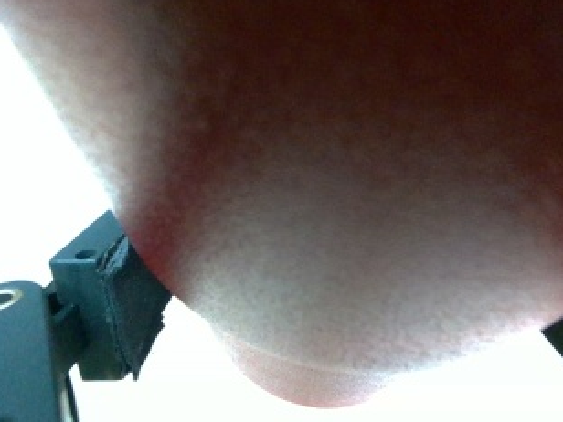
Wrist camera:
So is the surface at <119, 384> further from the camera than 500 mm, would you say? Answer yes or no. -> no
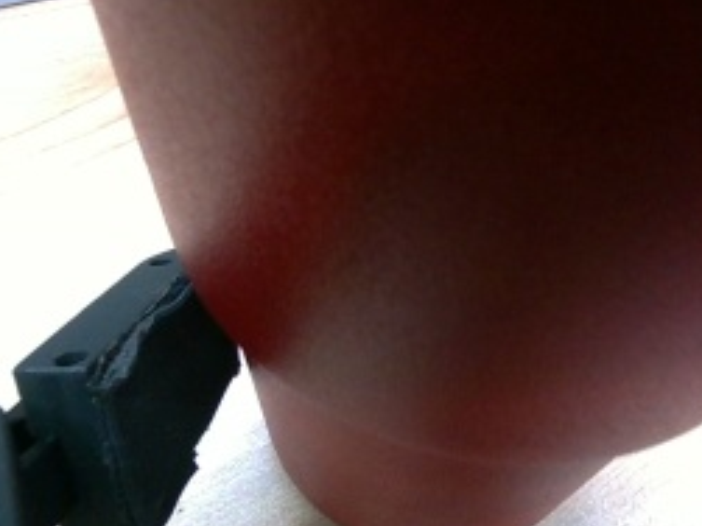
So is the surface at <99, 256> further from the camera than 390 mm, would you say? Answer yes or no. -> no
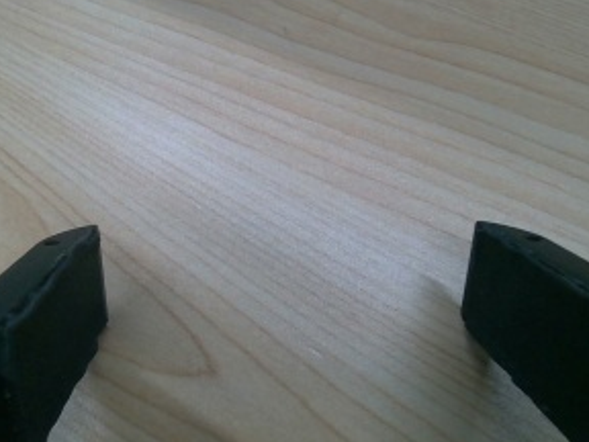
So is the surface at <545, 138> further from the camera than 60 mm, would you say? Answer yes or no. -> yes
